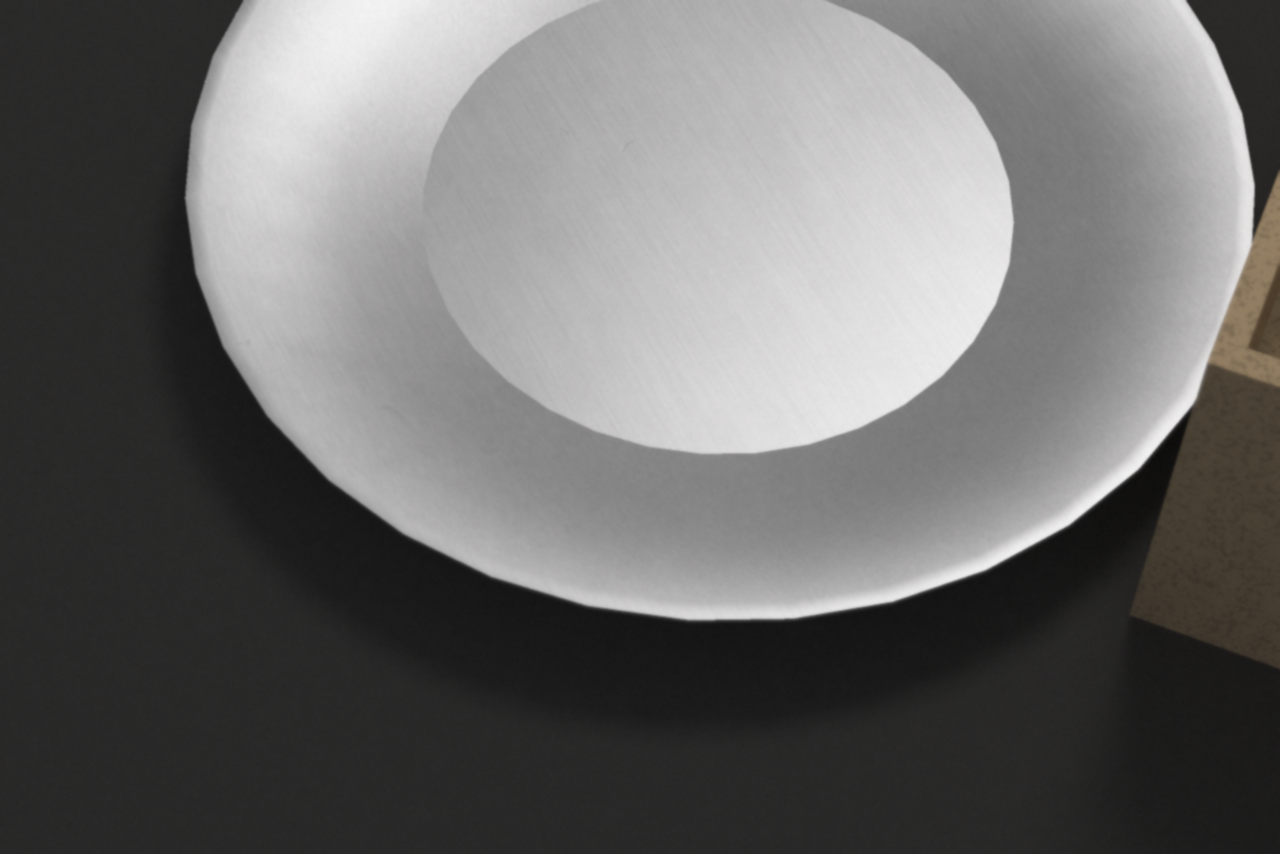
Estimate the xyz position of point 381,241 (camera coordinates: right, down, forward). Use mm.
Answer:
(-46, -33, 513)

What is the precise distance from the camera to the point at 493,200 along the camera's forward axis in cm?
52.2

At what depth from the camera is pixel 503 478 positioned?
1.575 ft

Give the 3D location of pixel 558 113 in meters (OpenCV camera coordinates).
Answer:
(-0.015, -0.058, 0.534)

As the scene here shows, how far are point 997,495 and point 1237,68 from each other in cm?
12.0

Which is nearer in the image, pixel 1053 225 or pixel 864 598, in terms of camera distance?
pixel 864 598

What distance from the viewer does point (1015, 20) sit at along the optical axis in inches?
21.21

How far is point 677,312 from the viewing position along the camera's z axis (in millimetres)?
509

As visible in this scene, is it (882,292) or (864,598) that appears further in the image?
(882,292)

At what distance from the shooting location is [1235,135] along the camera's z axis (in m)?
0.513

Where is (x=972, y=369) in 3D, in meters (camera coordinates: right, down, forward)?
(0.058, -0.010, 0.501)

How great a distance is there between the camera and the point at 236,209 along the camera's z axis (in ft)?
1.657

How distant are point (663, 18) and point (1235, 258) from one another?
0.396 ft

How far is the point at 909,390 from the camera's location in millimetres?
500

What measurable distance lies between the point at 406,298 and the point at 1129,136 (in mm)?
135

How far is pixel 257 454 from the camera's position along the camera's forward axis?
0.497m

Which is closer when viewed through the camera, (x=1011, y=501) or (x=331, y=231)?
(x=1011, y=501)

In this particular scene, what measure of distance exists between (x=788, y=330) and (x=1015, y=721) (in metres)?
0.083

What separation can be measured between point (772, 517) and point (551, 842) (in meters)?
0.066

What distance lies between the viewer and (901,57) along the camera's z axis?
542 millimetres
